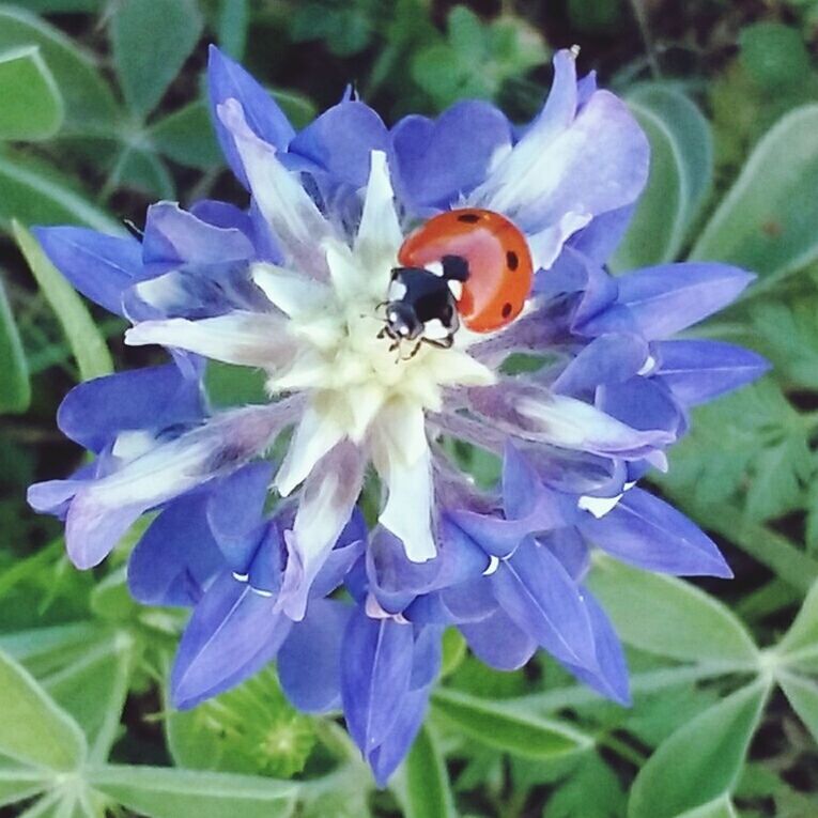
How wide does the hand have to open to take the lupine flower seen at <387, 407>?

Approximately 0.033 metres

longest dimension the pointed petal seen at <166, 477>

Approximately 0.012 metres

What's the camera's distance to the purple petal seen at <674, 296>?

Approximately 0.115 metres

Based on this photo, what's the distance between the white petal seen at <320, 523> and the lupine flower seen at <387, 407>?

Approximately 0.006 metres

